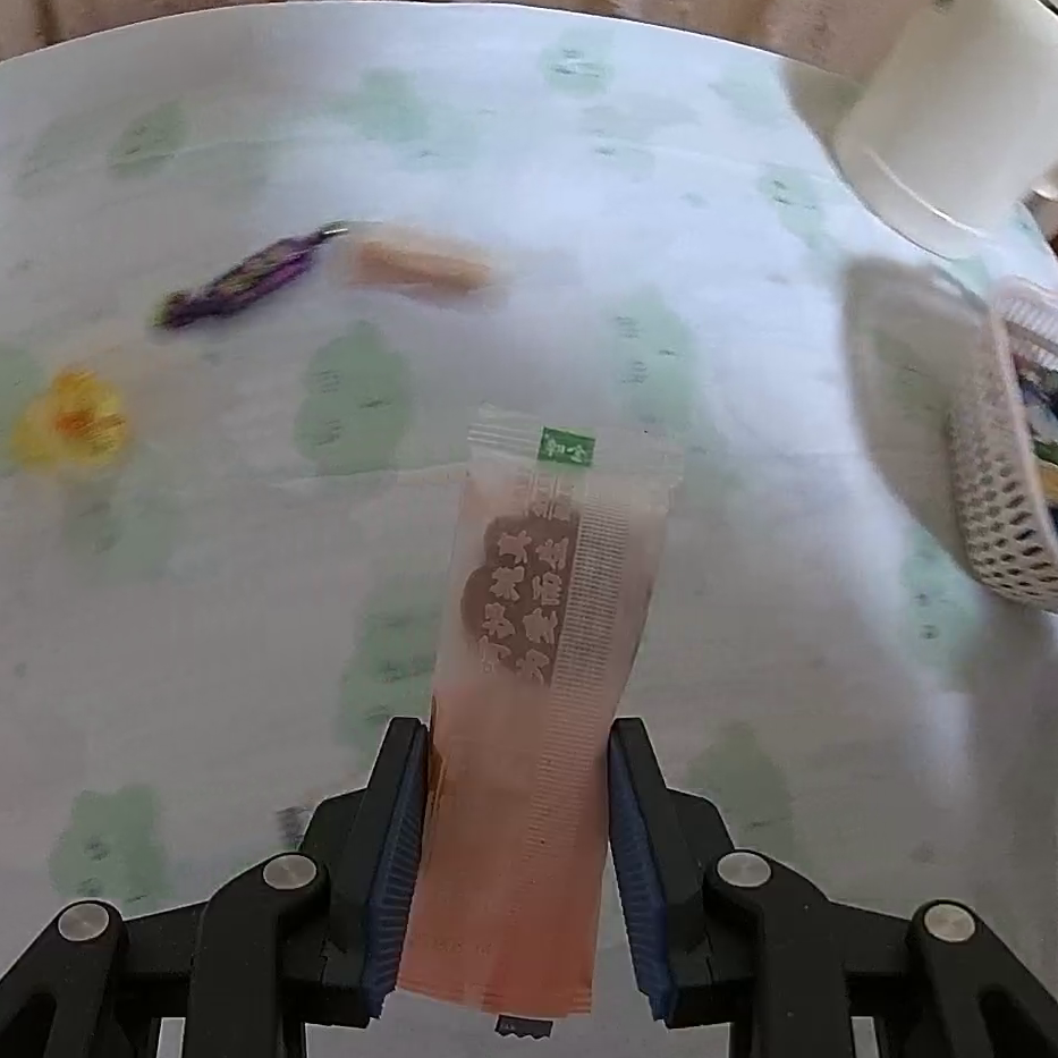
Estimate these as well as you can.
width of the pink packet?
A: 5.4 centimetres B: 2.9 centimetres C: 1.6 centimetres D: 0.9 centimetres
B
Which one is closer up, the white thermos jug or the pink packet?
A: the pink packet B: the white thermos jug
A
